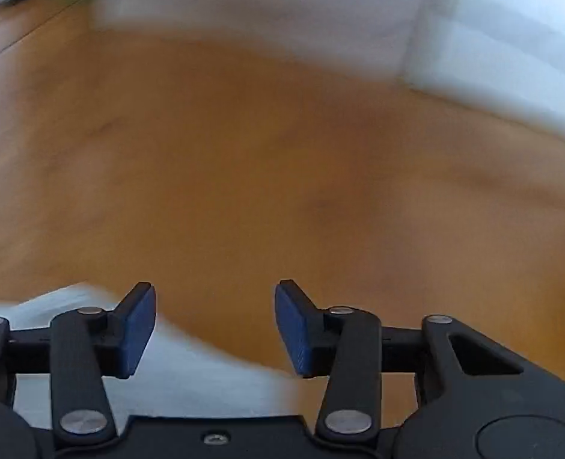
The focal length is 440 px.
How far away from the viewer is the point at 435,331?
0.091m

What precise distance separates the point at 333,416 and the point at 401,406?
0.527ft

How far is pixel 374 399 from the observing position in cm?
6.8

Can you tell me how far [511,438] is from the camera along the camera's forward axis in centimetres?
5.5

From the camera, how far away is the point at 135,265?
233 mm

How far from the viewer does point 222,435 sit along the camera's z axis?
0.060 meters

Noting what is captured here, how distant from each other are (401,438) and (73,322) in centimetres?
6.7

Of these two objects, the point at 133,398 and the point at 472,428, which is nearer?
the point at 472,428

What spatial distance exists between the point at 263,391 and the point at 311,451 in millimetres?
147

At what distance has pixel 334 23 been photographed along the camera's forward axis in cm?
63.9

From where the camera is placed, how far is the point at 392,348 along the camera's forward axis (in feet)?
0.305

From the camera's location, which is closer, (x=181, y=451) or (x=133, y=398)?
(x=181, y=451)

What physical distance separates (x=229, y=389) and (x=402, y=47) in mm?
634

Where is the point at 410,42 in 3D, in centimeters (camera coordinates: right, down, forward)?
(21.4, -29.2, 66.3)

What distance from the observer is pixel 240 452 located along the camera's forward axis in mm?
55

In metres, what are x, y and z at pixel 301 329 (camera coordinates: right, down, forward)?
(0.005, 0.023, 0.102)

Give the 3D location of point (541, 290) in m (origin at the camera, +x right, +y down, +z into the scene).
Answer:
(0.200, 0.050, 0.303)

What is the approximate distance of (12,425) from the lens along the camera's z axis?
0.166 ft

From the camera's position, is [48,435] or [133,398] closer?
[48,435]

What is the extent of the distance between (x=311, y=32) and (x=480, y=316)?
52.3 cm

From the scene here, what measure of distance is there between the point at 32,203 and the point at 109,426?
0.763ft
